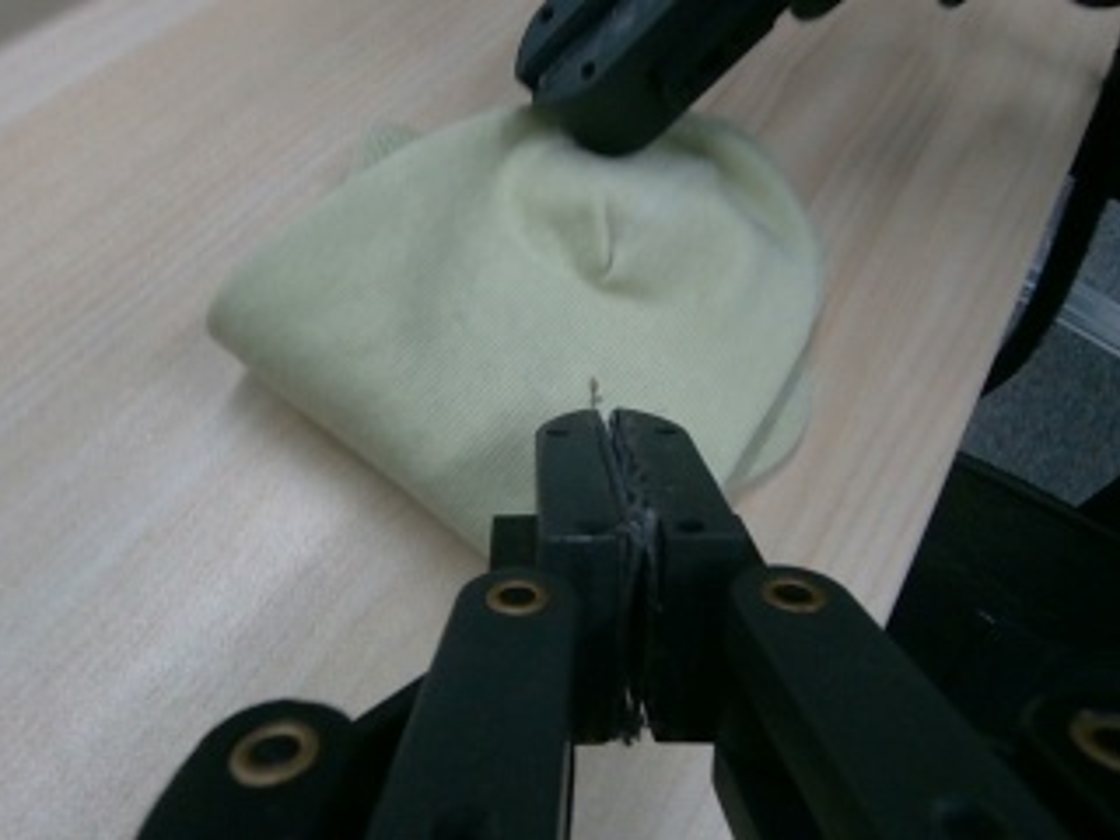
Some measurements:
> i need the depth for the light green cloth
Around 12.9 cm.
